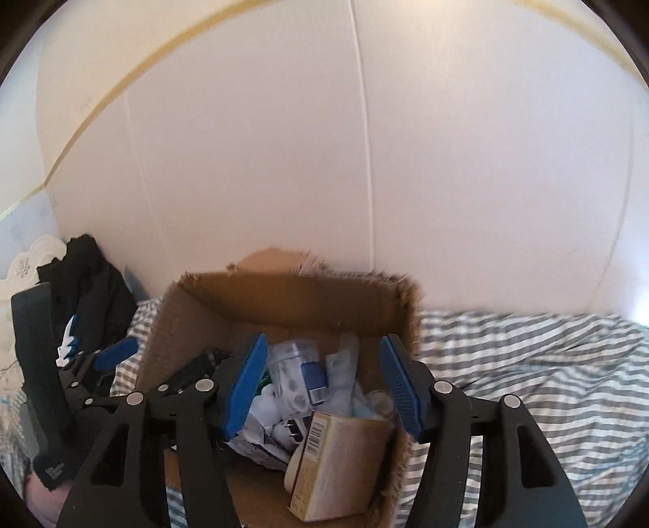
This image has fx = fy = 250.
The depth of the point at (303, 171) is 0.252 meters.
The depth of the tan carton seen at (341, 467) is 0.147 meters.
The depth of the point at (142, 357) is 0.204 meters.
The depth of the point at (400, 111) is 0.187 meters.
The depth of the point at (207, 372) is 0.271 meters.
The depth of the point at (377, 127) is 0.203 meters.
